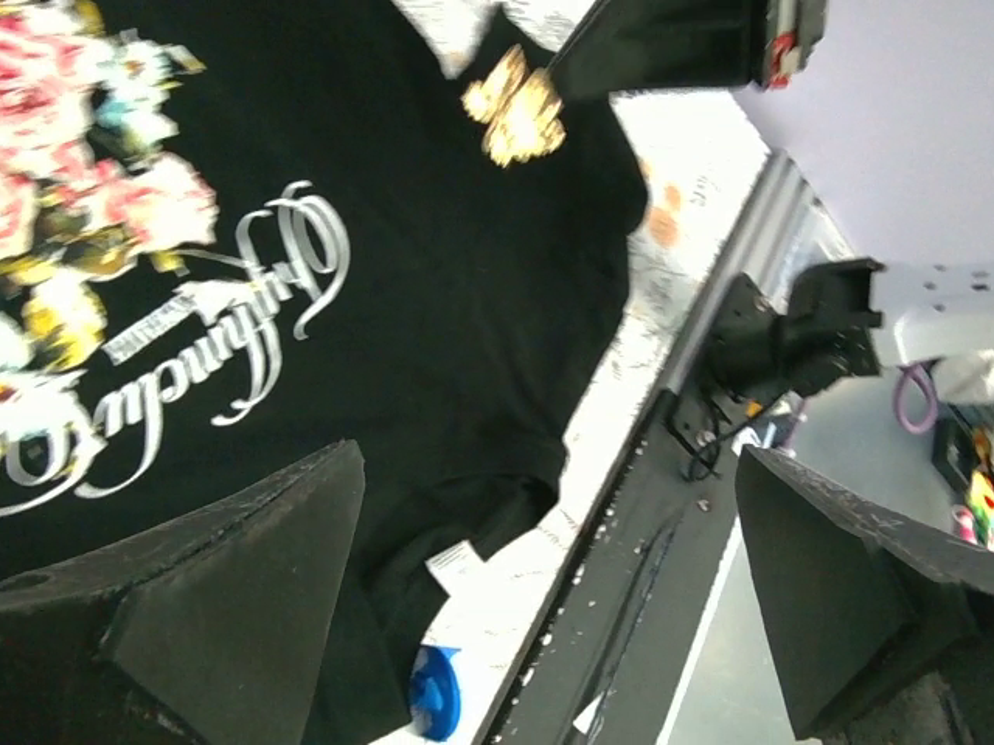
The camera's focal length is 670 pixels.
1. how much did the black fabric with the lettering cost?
i can't tell its price from a photo.
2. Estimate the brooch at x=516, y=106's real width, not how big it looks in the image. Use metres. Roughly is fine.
0.04 m
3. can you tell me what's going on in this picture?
a gripper camera looks down at black fabric with a flower print and white script lettering, with a shiny gold piece near the top and a table edge with a black fixture on the right.
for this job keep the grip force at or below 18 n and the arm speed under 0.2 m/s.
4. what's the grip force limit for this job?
the grip force limit is 18 n.
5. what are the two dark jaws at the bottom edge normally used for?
they're gripper fingers, normally used for grasping and holding things.
